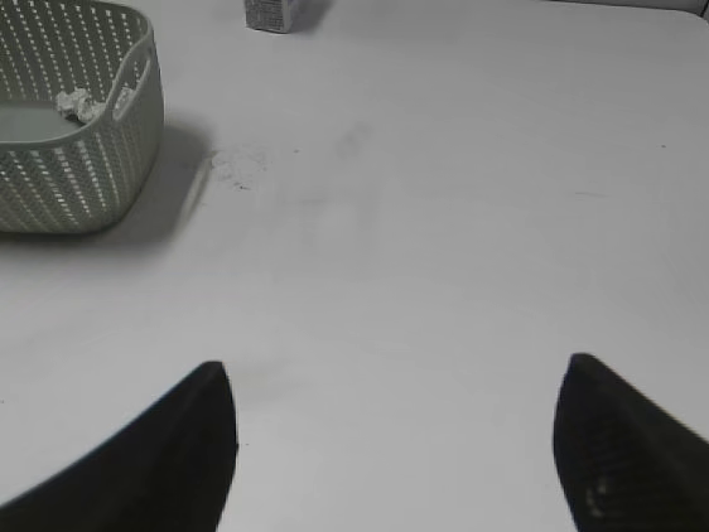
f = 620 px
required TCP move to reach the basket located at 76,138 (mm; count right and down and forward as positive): (-165, -6, 234)
